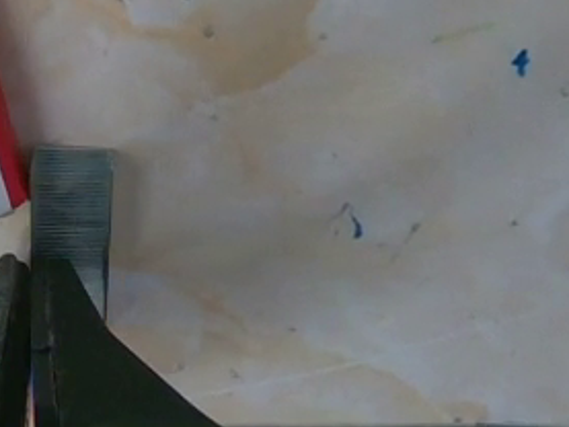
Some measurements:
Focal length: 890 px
(1) what is distance of point [241, 280] to the camera
Answer in centimeters. Tell me briefly.
Solution: Close to 15.2 cm.
(2) For this image, determine the depth of point [97, 66]. Answer in centimeters. Tell me briefly.
Solution: About 13.2 cm from the camera.
(3) Judging from the image, how far is point [72, 56] from point [97, 66] (centimeters)? Tell me briefly.
Solution: It comes to 0.4 cm.
